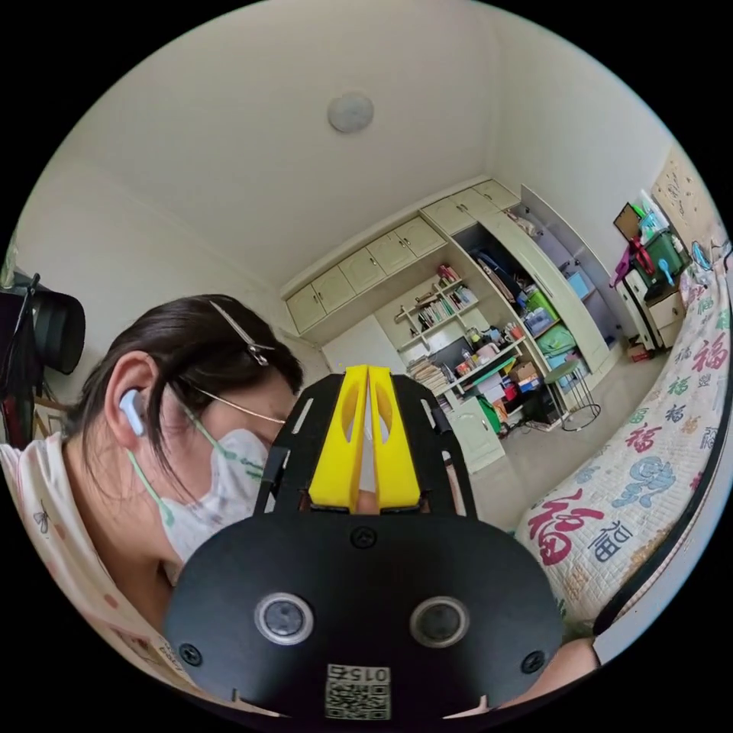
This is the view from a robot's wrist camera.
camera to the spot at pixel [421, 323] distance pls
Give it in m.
I'd say 3.209 m.

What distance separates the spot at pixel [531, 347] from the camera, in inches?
Its depth is about 86.2 in.

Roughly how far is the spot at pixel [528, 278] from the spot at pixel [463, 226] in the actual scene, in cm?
Looks like 114.7 cm.

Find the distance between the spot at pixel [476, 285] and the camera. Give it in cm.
267.1 cm or so.

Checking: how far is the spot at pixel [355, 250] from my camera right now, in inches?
Roughly 118.7 in from the viewpoint.

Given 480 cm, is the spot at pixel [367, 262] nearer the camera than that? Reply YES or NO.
YES

